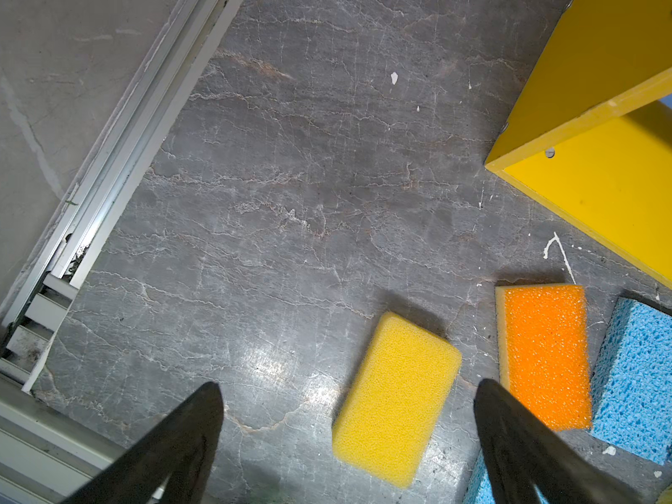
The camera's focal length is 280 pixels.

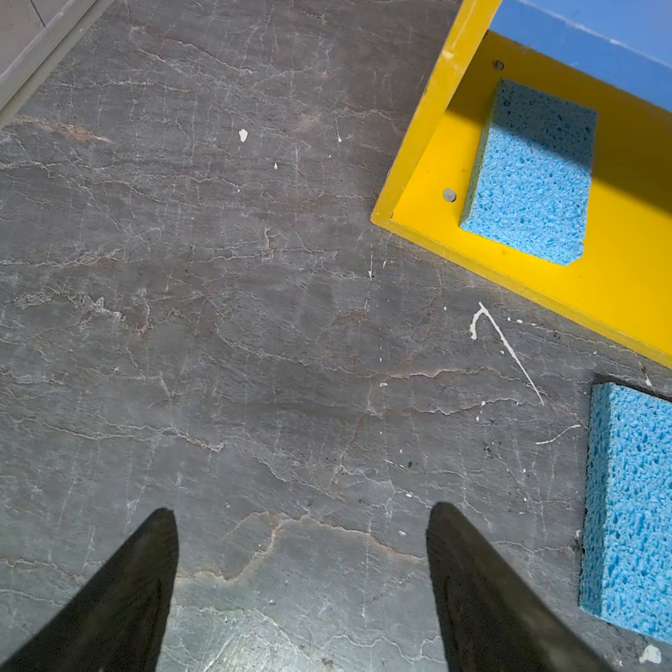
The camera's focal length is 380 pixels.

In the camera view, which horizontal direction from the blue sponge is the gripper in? Left.
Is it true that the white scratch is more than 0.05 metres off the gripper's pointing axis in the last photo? Yes.
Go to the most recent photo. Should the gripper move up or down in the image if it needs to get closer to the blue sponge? Up.
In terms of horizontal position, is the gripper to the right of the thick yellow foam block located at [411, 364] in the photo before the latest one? No.
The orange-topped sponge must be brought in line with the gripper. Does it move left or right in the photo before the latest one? Left.
